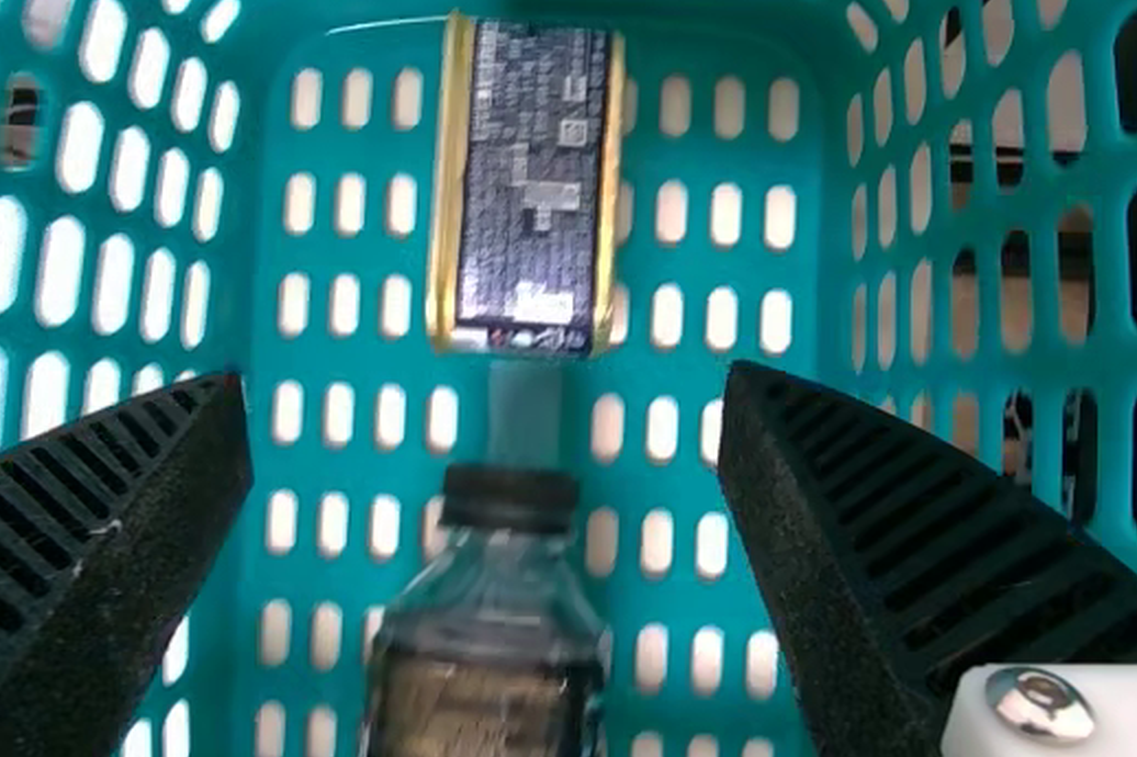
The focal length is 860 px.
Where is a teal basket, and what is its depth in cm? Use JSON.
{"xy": [903, 82], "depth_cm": 23.0}
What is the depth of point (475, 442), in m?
0.29
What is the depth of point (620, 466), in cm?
28.3
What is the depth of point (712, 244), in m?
0.28
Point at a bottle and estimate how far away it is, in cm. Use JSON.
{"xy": [479, 740], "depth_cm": 21.1}
